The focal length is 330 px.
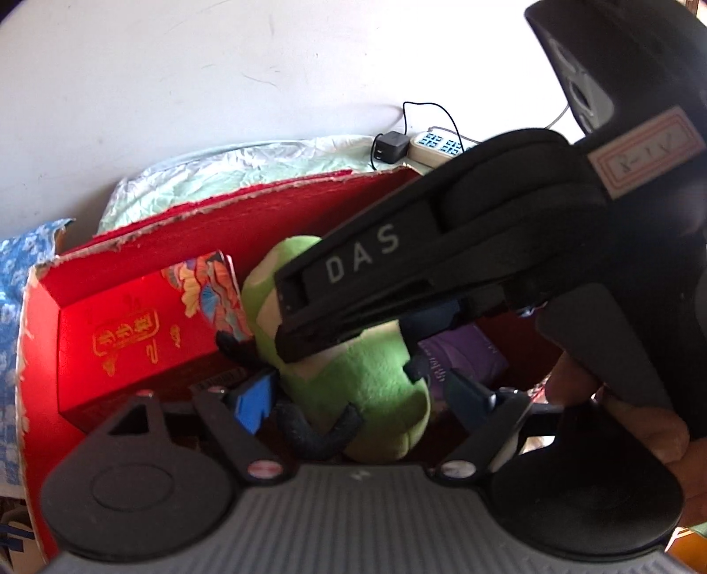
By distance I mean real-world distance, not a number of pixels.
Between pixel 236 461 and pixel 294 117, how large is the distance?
1.784 ft

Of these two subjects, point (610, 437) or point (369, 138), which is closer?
point (610, 437)

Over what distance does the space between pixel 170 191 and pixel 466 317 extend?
428 mm

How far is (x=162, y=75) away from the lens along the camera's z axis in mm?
335

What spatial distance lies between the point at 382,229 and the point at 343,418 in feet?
0.299

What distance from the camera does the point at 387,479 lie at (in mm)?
58

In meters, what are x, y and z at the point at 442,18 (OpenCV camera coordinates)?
(0.138, -0.489, 0.419)

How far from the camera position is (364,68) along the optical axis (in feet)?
1.513

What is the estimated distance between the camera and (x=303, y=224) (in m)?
0.227

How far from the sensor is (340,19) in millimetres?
379

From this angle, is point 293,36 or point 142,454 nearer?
point 142,454

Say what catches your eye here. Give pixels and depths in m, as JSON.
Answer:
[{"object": "red gift box", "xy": [132, 335], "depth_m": 0.147}, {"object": "purple pack", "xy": [464, 358], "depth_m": 0.206}]

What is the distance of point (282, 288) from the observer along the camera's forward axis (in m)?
0.078

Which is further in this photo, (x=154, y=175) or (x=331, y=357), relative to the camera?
(x=154, y=175)

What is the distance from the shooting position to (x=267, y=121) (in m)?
0.469

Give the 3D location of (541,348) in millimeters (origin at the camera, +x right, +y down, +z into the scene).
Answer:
(114, 35, 188)

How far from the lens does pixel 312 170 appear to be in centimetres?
46.9

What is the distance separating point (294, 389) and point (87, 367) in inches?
4.75
